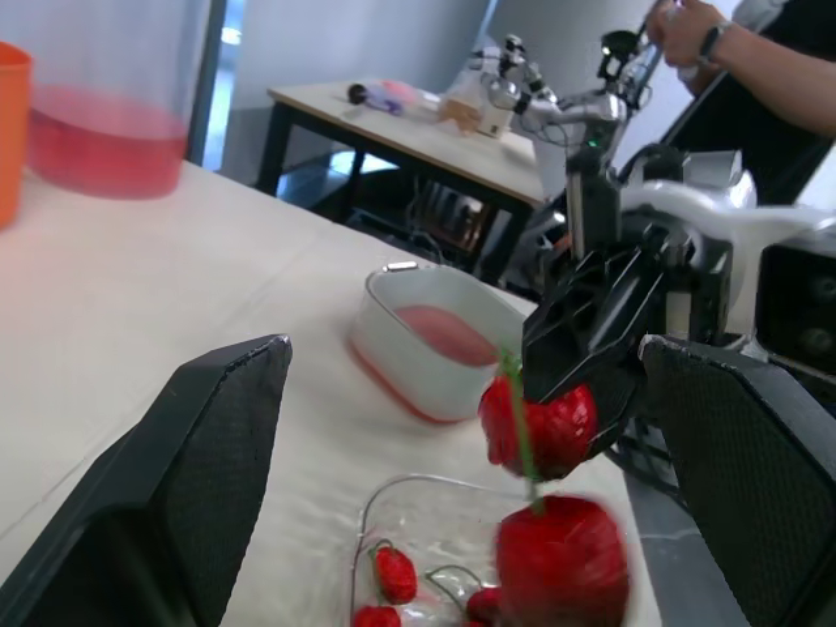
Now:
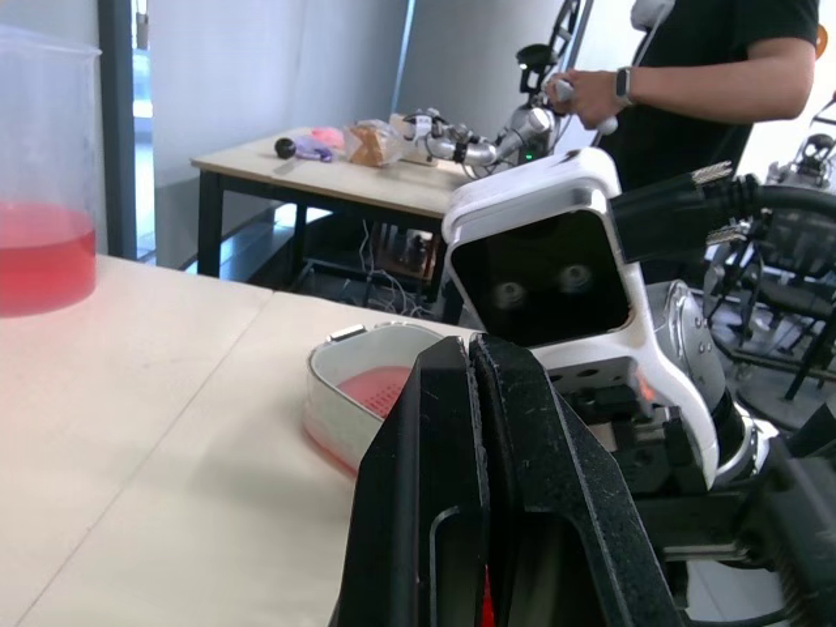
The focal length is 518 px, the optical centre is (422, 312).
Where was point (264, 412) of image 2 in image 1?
[316, 322]
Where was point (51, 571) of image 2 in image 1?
[133, 406]
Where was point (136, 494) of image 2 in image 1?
hidden
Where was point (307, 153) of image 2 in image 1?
[377, 103]
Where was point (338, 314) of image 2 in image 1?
[391, 253]
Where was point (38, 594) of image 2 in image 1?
[123, 421]
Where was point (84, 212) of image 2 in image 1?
[180, 118]
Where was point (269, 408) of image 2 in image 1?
[321, 320]
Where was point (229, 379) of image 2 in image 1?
[287, 289]
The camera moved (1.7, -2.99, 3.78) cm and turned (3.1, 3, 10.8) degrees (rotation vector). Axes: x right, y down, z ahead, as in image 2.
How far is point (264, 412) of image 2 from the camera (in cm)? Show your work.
Same point in image 1: (316, 322)
Lens distortion: small
With the camera's turn undone = (316, 322) rotated by (-3.1, -3, -10.8) degrees = (294, 373)
Disparity in y = 373 - 412 = -39 px
Pixels from centre = 373 - 312 = 61 px
Depth = (focal length * move down - pixels from centre * move ahead) / disparity = (518 * (-2.99) - 61 * 3.78) / (-39) = (-1548.82 - 230.58) / (-39) = -1779.4 / (-39) = 45.6 cm
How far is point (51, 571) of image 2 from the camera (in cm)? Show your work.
Same point in image 1: (133, 406)
Lens distortion: small
With the camera's turn undone = (133, 406) rotated by (-3.1, -3, -10.8) degrees = (119, 496)
Disparity in y = 496 - 571 = -75 px
Pixels from centre = 496 - 312 = 184 px
Depth = (focal length * move down - pixels from centre * move ahead) / disparity = (518 * (-2.99) - 184 * 3.78) / (-75) = (-1548.82 - 695.52) / (-75) = -2244.34 / (-75) = 29.9 cm
